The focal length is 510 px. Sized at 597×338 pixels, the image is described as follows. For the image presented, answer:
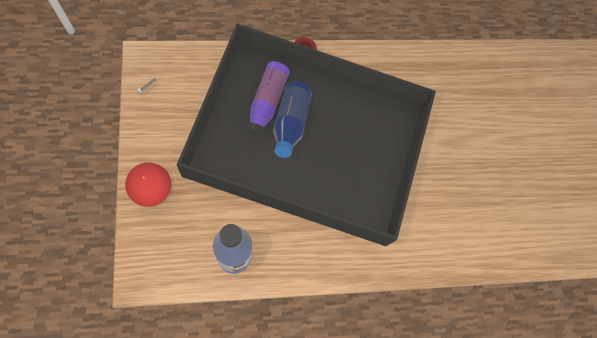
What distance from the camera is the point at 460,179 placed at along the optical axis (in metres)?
0.99

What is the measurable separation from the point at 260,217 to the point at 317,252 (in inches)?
4.79

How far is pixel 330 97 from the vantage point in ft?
3.33

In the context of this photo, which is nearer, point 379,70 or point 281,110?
point 281,110

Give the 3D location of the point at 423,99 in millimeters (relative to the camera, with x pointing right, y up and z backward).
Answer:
(245, 136, -994)

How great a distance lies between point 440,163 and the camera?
99.9cm

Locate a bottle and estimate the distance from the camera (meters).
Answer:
[232,248], 0.711 meters

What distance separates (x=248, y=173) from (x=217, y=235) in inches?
8.17

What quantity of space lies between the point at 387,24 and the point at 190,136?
4.817 feet

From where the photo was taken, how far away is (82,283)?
1704mm

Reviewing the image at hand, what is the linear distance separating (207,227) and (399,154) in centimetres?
39.5

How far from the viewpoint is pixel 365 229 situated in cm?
87.4

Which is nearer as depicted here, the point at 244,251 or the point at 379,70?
the point at 244,251

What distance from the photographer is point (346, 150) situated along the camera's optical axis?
0.98 meters

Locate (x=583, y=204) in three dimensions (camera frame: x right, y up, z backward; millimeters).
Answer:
(566, -71, -1004)

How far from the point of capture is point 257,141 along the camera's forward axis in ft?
3.19

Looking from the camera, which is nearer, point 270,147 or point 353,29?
point 270,147

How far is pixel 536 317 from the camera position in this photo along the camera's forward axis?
1.82 meters
